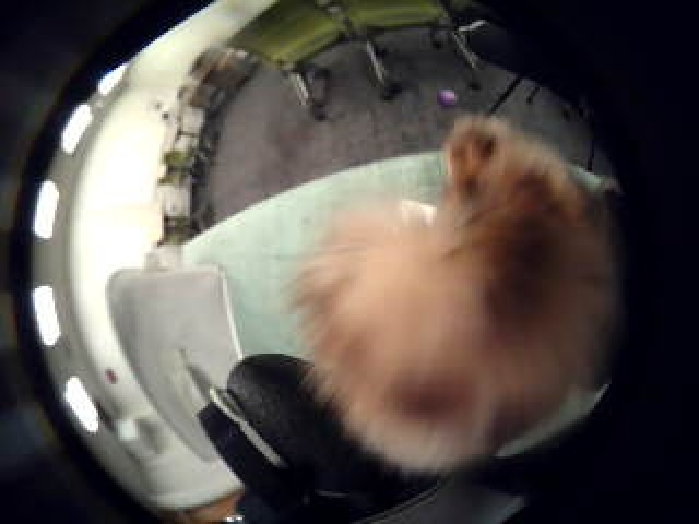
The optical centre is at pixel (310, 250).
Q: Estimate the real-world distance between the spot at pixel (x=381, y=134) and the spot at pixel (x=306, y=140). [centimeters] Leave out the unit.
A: 51.9
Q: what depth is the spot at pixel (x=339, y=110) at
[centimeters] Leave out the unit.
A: 85.0
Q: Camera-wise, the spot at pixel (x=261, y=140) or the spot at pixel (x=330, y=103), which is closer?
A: spot at pixel (x=330, y=103)
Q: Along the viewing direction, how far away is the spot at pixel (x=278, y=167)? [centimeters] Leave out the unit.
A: 121.4
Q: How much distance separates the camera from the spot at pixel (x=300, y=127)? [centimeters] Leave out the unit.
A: 106.2
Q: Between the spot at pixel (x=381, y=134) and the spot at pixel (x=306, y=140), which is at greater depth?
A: spot at pixel (x=306, y=140)
